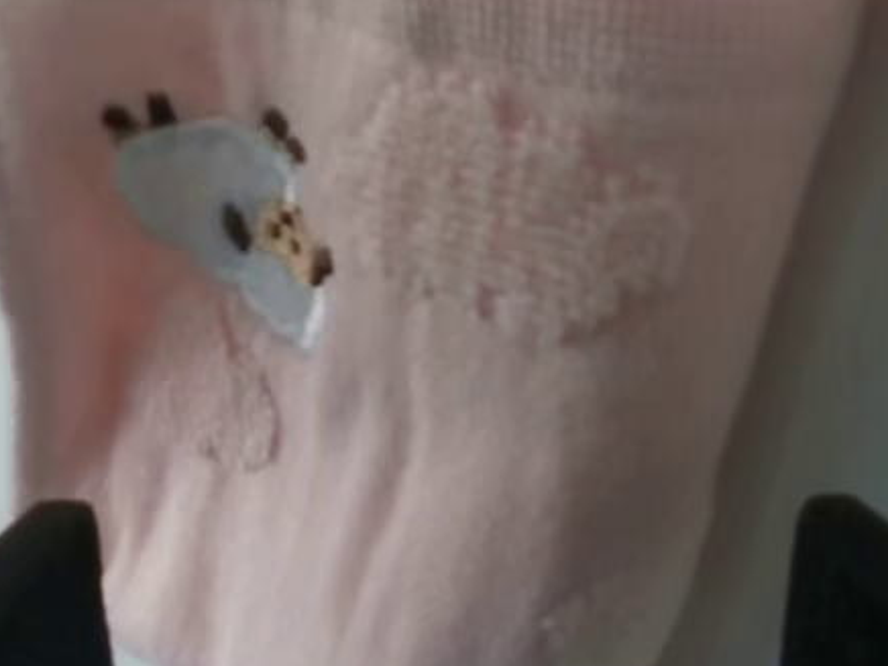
fingertips to the pink towel at 422,483 along approach axis ... 1.0 inches.
